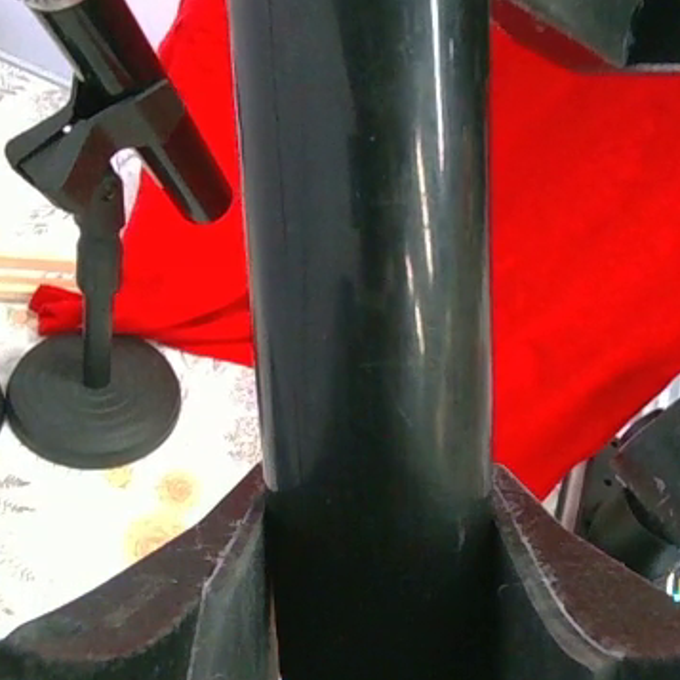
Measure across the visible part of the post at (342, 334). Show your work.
Actual size ≈ 3.0 cm
Edges: (258, 338), (488, 329)
Size in pixels = √((488 - 258)² + (338 - 329)²) = 230 px
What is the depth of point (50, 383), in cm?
52.7
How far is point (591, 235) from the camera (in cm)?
51.6
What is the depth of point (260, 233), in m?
0.102
